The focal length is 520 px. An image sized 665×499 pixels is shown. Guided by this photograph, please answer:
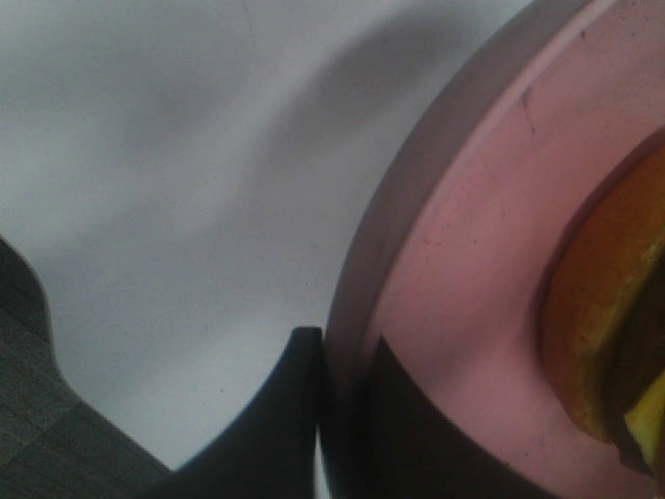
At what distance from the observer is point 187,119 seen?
0.630ft

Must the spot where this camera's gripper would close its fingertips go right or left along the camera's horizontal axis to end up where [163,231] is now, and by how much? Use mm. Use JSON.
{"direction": "left", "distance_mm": 66}

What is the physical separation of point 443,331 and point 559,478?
0.064 meters

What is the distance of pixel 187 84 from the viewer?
0.187 meters

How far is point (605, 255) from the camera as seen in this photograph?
12.6cm

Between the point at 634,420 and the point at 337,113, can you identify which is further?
the point at 337,113

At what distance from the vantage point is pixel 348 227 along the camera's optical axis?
0.253 m

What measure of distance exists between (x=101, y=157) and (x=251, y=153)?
57 millimetres

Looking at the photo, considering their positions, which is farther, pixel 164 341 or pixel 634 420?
pixel 164 341

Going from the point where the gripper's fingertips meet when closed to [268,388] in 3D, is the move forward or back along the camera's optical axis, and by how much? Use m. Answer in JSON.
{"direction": "back", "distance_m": 0.032}

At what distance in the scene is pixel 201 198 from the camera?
0.206 meters

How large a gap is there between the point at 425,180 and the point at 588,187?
0.065 m

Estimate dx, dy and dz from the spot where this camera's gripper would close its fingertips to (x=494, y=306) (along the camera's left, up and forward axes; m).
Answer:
(-0.039, 0.012, 0.007)

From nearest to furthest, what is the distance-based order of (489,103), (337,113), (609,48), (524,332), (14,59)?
(489,103) → (609,48) → (524,332) → (14,59) → (337,113)

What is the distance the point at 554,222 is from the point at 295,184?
4.90 inches

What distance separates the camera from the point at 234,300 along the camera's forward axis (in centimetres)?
23.2

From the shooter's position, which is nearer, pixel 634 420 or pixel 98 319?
pixel 634 420

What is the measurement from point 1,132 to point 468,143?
15.1 cm

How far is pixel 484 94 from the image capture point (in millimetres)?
80

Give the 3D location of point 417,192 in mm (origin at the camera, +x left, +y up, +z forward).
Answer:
(-14, 6, 83)

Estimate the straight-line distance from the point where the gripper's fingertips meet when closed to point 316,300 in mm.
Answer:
139

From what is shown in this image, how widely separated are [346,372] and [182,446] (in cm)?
18.5

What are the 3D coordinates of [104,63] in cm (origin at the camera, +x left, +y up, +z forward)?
(7.4, 5.4, 17.1)

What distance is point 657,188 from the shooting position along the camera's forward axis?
0.125m

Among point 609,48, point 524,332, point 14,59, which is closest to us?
point 609,48

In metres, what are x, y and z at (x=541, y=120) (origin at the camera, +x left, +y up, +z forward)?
(-0.043, 0.023, 0.109)

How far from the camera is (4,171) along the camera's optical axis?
0.546ft
